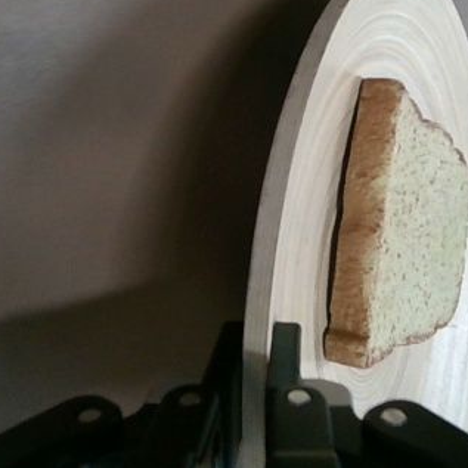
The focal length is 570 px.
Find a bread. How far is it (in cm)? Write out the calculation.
Location: (396, 284)
Endpoints: (386, 354), (418, 111)
Size in the image = √((418 - 386)² + (354 - 111)²) = 245 px
True size ≈ 9.7 cm
Distance from the camera = focal length × true size / size in the image = 570 × 9.7 / 245 = 22.6 cm
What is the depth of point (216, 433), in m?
0.115
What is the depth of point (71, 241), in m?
0.160
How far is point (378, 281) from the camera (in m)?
0.209
